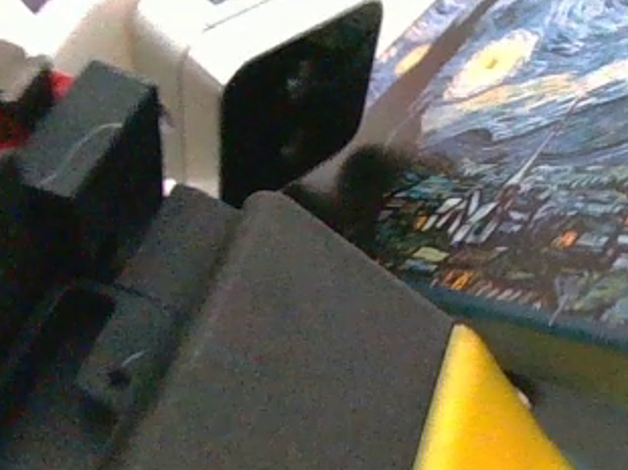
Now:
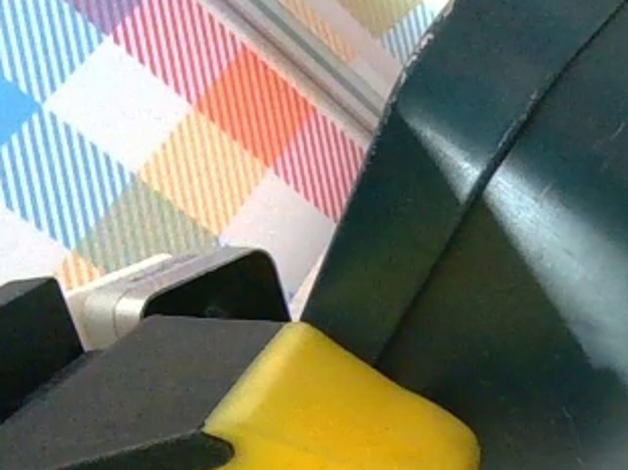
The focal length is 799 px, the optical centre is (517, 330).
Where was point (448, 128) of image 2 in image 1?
moved
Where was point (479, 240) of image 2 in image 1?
moved
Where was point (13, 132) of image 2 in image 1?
out of view
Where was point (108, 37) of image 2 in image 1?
out of view
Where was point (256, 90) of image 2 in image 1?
out of view
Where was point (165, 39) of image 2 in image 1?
out of view
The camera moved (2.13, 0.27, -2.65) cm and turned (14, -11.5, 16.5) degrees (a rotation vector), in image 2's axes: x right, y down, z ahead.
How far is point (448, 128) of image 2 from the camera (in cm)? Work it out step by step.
Same point in image 1: it moved, so can't triangulate
Depth ~ 9.8 cm
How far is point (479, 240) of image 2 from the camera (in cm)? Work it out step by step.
Same point in image 1: it moved, so can't triangulate
Depth ~ 10.6 cm
